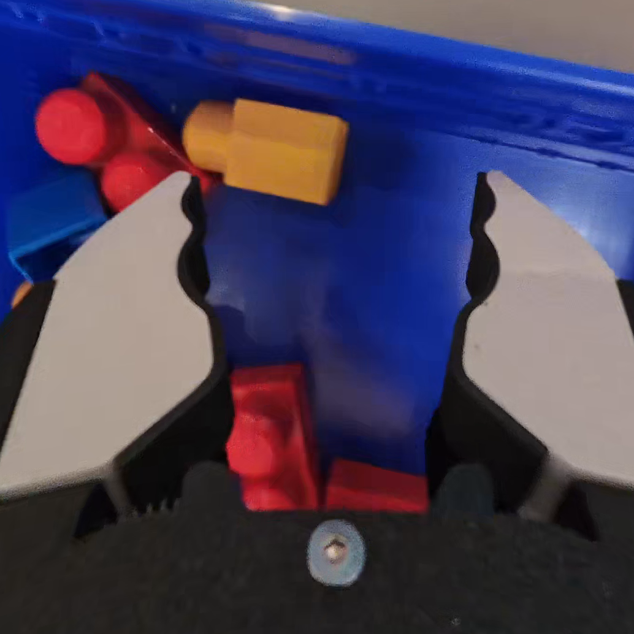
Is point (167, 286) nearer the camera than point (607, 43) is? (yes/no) Yes
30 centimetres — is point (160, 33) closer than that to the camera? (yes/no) Yes
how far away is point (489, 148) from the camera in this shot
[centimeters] 18.3 centimetres, roughly.
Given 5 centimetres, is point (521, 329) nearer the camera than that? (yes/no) No
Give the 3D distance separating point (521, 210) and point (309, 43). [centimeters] Around 5.8 centimetres, point to point.
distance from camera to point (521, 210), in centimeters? Roughly 10.2 centimetres from the viewpoint.
